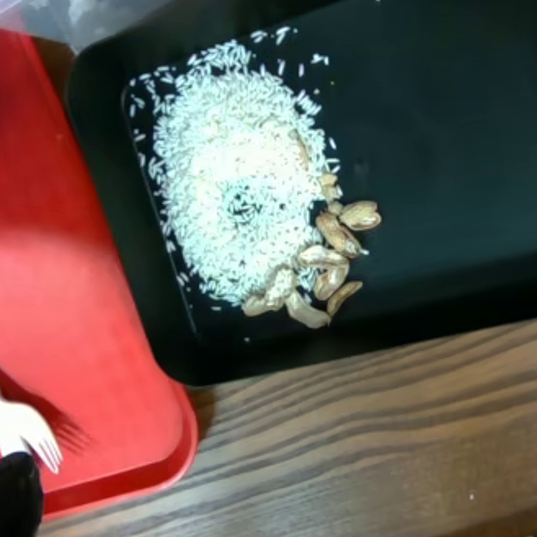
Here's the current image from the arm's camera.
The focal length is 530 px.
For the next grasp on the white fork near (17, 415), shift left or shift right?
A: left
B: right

A

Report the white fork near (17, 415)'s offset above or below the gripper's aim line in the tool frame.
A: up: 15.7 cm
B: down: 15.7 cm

B

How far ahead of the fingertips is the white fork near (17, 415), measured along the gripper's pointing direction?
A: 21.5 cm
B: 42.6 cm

A

